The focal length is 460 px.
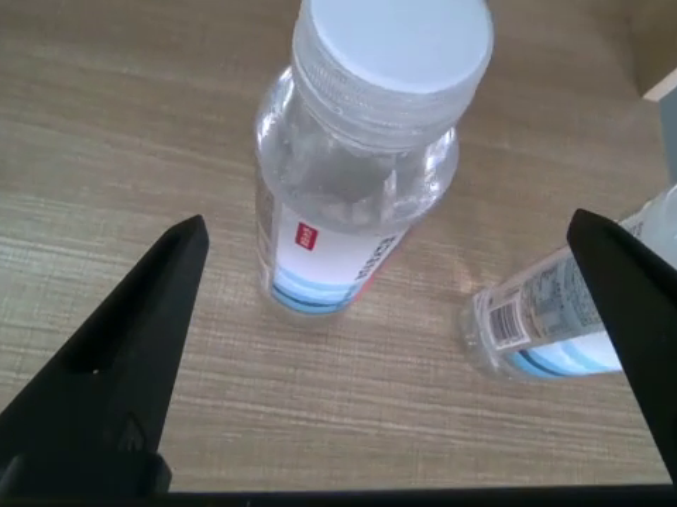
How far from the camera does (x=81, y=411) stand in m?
0.071

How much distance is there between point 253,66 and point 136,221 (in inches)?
5.19

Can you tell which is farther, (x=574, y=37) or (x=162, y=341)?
(x=574, y=37)

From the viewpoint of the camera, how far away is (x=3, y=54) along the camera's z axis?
28.5 cm

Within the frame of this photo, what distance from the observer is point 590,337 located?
0.171m

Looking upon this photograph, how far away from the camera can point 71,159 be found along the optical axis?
0.892 ft

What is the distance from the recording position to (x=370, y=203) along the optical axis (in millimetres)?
126

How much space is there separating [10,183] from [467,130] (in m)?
0.291

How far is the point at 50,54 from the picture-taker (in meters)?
0.290

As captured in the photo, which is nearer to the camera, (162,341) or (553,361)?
(162,341)

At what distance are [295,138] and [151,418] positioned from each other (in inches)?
2.89

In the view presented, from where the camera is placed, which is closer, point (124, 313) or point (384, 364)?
point (124, 313)

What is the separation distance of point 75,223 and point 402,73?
9.24 inches

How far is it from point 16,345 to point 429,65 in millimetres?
247

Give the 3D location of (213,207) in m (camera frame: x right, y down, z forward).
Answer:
(-0.075, -0.028, 0.278)

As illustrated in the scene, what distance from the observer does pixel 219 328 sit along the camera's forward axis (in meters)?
0.258

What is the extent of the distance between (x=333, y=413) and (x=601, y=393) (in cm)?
17.5

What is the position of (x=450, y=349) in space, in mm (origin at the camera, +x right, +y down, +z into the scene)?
(68, 59, 279)

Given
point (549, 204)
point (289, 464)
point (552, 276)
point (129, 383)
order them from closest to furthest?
point (129, 383) < point (552, 276) < point (289, 464) < point (549, 204)

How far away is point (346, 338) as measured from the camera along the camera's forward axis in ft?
0.886

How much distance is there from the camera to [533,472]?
269 millimetres

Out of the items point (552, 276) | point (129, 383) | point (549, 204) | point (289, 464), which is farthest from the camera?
point (549, 204)

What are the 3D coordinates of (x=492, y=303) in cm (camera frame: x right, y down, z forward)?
(8.1, 2.6, 23.8)
